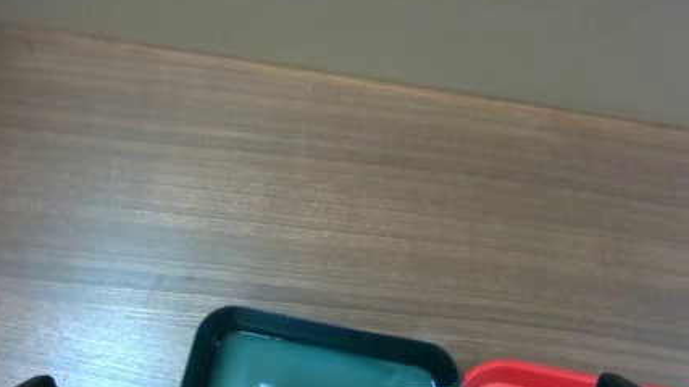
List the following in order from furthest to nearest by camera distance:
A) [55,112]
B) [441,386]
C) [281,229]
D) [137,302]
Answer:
[55,112], [281,229], [137,302], [441,386]

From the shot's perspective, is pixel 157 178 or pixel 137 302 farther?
pixel 157 178

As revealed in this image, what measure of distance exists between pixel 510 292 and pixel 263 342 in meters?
0.21

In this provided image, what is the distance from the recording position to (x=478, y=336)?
0.41m

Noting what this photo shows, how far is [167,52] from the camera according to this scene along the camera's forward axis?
552 mm

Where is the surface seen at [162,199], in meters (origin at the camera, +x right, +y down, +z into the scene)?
(-0.163, 0.005, 0.462)

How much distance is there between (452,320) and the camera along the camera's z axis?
420 millimetres

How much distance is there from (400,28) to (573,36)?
151mm

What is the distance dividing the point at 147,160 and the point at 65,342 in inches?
6.89

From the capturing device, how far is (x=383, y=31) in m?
0.50

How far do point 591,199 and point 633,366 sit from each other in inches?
6.00

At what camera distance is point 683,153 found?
1.710 ft

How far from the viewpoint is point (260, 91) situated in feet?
1.75

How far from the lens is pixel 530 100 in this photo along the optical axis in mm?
543

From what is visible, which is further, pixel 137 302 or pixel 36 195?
pixel 36 195

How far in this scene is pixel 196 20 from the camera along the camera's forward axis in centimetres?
52.3

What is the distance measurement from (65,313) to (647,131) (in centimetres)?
56.3

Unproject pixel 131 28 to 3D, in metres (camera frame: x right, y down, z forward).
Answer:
(-0.222, -0.172, 0.545)

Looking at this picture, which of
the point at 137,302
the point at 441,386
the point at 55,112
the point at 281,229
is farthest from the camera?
the point at 55,112

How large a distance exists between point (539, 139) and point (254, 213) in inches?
11.24

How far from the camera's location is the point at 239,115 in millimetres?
515

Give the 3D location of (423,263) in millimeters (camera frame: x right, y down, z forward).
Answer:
(67, 60, 445)

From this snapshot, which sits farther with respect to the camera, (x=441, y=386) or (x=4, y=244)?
(x=4, y=244)
